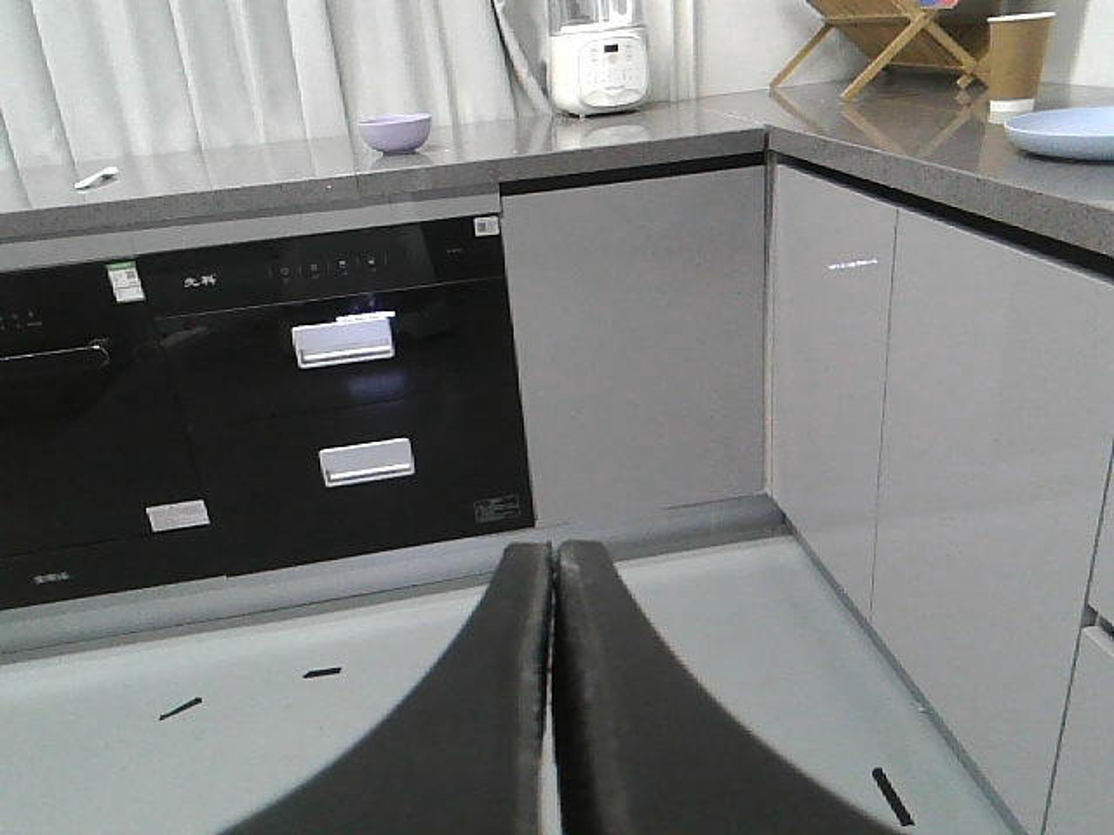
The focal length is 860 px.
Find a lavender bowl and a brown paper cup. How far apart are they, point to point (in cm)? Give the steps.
Lavender bowl: at (397, 133), depth ≈ 151.0 cm
Brown paper cup: at (1017, 60), depth ≈ 126.8 cm
Gap in the image plane ≈ 94.7 cm
Depth gap = 151.0 - 126.8 = 24.2 cm
Distance = sqrt(gap in the image plane^2 + depth gap^2) = sqrt(94.7^2 + 24.2^2) = 97.7 cm
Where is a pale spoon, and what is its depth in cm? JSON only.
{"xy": [94, 176], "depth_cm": 158.5}
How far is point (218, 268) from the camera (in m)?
1.426
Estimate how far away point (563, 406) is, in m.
1.611
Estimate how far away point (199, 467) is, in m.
1.556
